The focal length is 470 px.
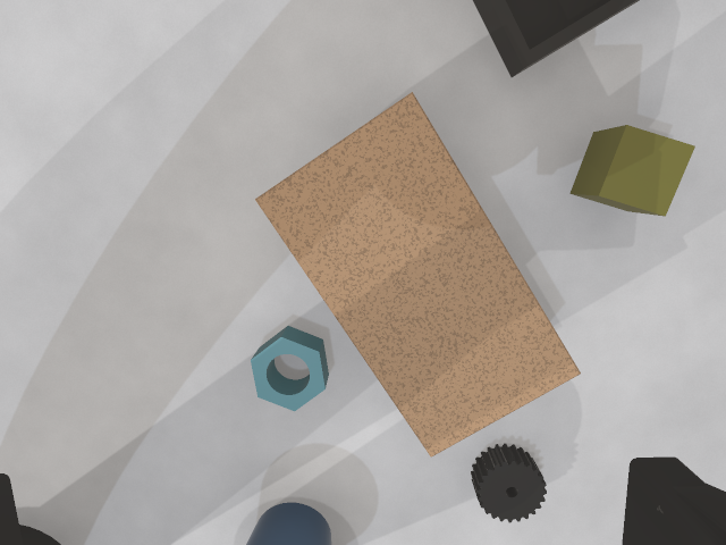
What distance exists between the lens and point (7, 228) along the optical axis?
26.7 centimetres

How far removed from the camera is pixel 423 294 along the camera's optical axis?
209 millimetres

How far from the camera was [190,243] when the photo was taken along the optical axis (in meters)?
0.265

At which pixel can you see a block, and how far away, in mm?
(632, 169), 218 mm

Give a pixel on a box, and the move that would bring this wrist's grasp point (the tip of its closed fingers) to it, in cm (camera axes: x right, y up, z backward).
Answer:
(419, 277), offset (3.3, 4.1, -12.5)

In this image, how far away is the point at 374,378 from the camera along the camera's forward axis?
278 mm

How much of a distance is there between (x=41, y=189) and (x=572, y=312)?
0.309 m

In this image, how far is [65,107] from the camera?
253 millimetres

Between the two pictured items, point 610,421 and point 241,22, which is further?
point 610,421

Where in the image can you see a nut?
[283, 385]

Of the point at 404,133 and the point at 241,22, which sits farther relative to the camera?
the point at 241,22

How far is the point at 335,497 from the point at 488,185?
0.213 meters

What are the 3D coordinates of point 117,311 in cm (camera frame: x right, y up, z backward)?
(-14.5, -2.3, -27.5)

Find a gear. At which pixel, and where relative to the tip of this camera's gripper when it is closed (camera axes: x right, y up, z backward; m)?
(508, 483), offset (0.092, -0.078, -0.186)

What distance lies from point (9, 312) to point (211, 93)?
0.584 feet

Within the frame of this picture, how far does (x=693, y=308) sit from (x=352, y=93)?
0.741ft

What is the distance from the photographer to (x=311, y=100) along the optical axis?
24.8cm

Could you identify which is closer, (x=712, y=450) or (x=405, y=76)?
(x=405, y=76)

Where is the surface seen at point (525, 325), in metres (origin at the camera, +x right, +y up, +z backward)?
(0.074, -0.024, -0.211)

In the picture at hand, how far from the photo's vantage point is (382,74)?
0.245 m

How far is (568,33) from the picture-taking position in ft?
0.718
